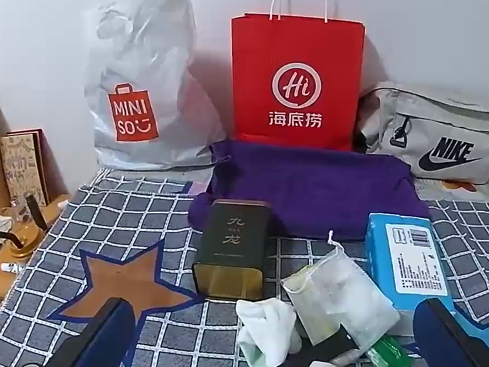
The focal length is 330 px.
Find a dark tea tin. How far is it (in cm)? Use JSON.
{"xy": [232, 258], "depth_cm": 35.7}
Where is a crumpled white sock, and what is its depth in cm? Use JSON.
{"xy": [270, 334], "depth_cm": 30.1}
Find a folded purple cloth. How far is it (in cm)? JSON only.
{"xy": [313, 187], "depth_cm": 57.2}
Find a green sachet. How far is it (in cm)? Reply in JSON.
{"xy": [389, 358], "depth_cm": 29.8}
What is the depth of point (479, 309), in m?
0.37
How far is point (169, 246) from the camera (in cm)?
44.8
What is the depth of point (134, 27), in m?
0.42
